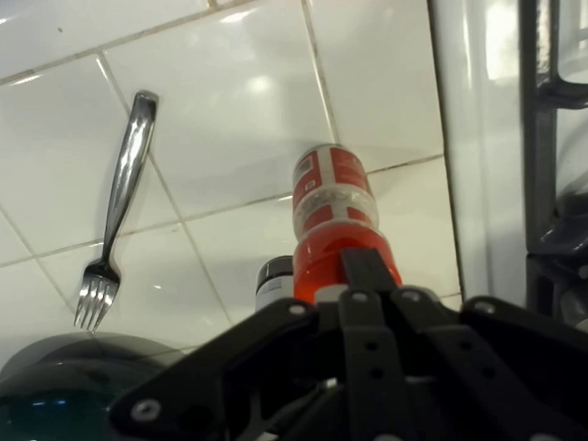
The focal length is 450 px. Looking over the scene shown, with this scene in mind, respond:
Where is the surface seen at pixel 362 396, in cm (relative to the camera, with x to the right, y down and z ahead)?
(1.2, 3.2, 8.2)

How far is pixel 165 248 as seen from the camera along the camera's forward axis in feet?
1.00

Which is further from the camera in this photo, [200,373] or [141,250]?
[141,250]

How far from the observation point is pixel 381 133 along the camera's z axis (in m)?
0.26

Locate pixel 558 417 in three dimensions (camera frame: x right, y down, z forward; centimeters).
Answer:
(4.5, 3.3, 7.7)

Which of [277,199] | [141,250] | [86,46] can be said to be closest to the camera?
[86,46]

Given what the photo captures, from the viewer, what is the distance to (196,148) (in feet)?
0.88

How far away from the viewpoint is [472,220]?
0.29m

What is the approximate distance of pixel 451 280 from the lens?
0.32 m

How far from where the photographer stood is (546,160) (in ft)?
0.89

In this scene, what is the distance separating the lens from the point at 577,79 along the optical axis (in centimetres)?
27.9

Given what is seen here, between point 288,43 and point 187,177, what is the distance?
0.10m

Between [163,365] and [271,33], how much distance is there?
0.886 ft

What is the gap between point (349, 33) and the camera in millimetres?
233

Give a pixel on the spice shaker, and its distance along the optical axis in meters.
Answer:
(336, 217), 0.193 meters

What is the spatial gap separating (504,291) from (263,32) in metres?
0.24

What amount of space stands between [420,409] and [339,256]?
8.1 cm

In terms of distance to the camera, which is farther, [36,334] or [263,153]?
[36,334]
